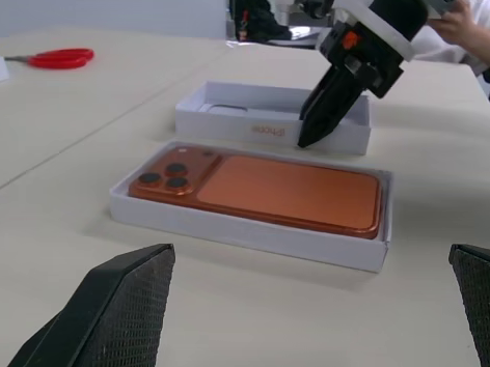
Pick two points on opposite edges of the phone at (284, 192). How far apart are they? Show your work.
Physical size ≈ 15.2 cm
Edges: (147, 170), (381, 208)
Size in pixels = √((381 - 147)² + (208 - 170)²) = 237 px
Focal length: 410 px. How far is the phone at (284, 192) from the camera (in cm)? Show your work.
Depth = focal length · physical size / size in pixels = 410 · 15.2 / 237 = 26.3 cm
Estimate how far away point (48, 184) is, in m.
0.298
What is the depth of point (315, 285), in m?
0.221
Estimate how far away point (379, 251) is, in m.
0.222
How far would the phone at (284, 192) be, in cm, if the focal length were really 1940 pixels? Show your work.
Depth = focal length · physical size / size in pixels = 1940 · 15.2 / 237 = 124.4 cm
